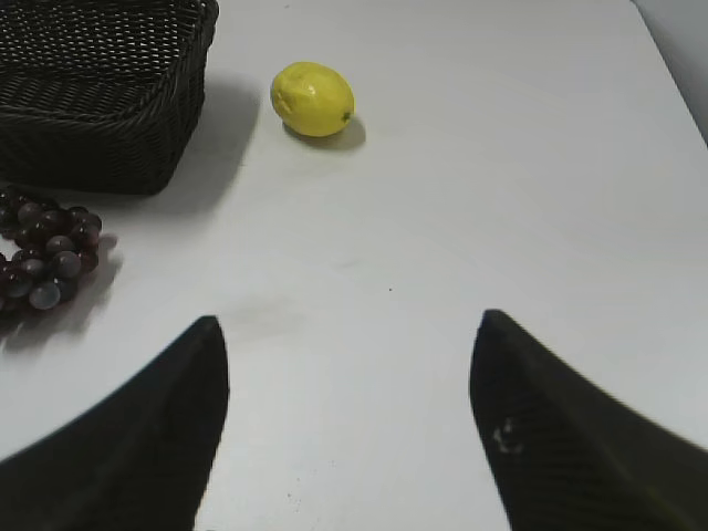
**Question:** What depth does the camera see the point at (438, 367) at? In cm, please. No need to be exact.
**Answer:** 37

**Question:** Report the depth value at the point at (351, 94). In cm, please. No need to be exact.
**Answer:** 49

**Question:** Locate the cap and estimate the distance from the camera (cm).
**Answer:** no cap in view

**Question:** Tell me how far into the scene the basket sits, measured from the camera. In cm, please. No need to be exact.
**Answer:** 41

